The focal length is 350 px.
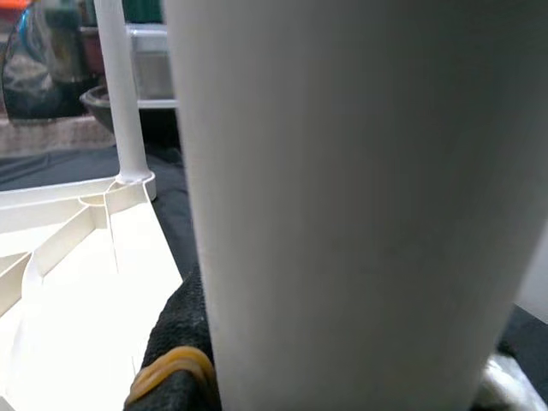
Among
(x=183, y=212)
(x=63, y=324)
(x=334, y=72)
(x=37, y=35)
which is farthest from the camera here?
(x=37, y=35)

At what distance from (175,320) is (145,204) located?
38.8 cm

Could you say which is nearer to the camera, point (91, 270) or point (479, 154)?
point (479, 154)

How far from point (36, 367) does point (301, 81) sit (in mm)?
279

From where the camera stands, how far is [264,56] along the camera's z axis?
41mm

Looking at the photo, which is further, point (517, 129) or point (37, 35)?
point (37, 35)

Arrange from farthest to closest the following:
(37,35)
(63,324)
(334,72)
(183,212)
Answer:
(37,35), (183,212), (63,324), (334,72)

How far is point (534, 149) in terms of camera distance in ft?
0.145

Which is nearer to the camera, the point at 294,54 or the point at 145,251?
the point at 294,54

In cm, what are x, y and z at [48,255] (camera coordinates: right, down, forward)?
(-21.8, 5.1, 32.5)

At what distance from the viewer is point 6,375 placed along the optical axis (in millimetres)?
220

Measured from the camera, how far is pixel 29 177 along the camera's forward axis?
533mm

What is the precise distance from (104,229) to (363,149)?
1.341ft

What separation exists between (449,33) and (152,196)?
0.462 m

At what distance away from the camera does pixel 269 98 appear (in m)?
0.043

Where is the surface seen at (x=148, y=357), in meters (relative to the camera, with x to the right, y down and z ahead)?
(-0.024, 0.029, 0.064)

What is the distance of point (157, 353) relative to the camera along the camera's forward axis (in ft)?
0.213

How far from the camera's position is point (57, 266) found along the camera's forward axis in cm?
32.5

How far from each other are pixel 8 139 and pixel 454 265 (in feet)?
3.611

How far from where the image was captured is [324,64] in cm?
4.0

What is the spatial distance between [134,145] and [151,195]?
69 mm

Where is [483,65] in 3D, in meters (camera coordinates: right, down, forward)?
(0.023, -0.015, 0.038)

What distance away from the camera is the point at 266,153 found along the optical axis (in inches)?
1.80
